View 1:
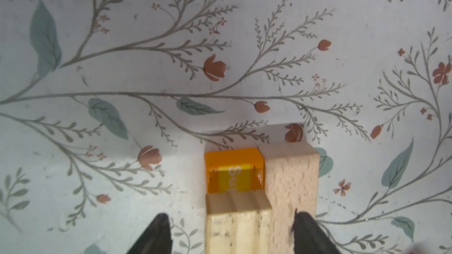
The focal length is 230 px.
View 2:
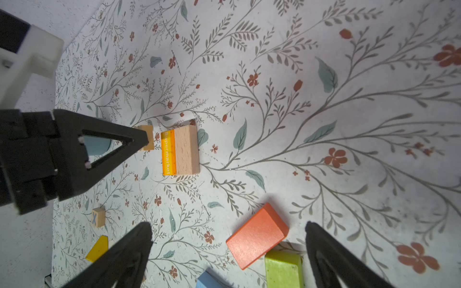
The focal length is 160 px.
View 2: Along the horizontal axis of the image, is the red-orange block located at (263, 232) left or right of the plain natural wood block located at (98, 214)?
right

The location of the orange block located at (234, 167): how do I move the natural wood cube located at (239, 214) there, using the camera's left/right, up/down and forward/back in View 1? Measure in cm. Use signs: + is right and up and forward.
[-0.2, 1.6, 1.0]

